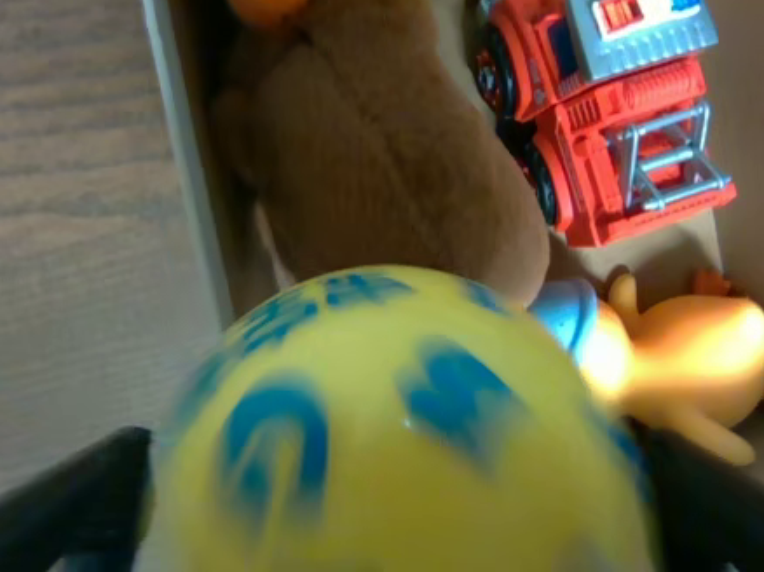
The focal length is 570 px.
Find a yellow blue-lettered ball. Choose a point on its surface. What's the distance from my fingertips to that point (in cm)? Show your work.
Where the fingertips would meet: at (382, 459), depth ≈ 9.5 cm
Yellow blue-lettered ball: at (393, 440), depth ≈ 7.1 cm
Ahead = object depth - fingertip depth = 7.1 - 9.5 = -2.4 cm
Right of the fingertips ≈ 0.2 cm
Down from the fingertips ≈ -1.1 cm
Straight-line distance = sqrt(ahead^2 + right^2 + down^2) = sqrt((-2.4)^2 + 0.2^2 + (-1.1)^2) = 2.6 cm
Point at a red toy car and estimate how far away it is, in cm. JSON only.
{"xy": [599, 28], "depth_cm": 15.9}
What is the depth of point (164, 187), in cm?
21.7
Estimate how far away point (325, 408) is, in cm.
7.4
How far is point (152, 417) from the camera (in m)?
0.22
